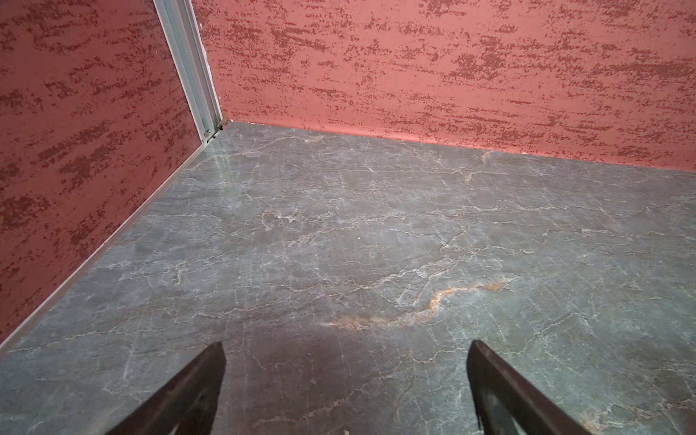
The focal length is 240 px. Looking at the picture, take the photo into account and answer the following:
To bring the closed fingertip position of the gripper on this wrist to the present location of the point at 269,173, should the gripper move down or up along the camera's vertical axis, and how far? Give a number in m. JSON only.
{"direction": "up", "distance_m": 0.104}

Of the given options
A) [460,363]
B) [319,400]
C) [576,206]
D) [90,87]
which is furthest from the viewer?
[576,206]

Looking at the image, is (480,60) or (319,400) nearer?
(319,400)

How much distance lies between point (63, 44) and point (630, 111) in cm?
71.7

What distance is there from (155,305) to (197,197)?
0.126 m

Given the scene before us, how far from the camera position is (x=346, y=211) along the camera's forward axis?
28.5 cm

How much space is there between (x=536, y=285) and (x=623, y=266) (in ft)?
0.362

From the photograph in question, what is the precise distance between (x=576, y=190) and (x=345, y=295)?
14.17 inches

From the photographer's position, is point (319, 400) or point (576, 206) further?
point (576, 206)

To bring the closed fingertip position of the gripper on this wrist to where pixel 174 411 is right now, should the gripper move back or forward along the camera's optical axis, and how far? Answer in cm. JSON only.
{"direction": "back", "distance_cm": 2.6}

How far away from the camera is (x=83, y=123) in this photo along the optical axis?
0.257 meters

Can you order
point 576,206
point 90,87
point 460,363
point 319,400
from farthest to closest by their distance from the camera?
point 576,206, point 90,87, point 460,363, point 319,400

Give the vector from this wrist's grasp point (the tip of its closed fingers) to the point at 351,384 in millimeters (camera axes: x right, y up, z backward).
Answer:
(5, -56, -73)

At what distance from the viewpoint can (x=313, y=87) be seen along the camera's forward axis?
40.5 centimetres

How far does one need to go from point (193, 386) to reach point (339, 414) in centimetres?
11.4

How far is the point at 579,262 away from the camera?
0.829ft

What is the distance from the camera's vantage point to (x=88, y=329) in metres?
0.181

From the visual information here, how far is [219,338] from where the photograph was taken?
0.182 m

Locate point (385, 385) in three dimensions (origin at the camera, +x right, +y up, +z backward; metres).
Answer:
(0.027, -0.109, -0.168)

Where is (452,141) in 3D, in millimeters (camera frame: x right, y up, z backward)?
(192, 125, -436)

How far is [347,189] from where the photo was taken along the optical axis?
0.313m

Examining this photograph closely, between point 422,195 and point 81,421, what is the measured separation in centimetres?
33.7

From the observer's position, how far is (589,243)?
0.897 ft

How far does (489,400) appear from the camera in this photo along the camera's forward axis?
0.082m

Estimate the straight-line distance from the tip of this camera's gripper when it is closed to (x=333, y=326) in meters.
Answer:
0.104

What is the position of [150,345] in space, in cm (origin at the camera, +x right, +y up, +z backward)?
(-14.0, -8.7, -17.6)

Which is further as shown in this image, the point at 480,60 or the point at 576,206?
the point at 480,60
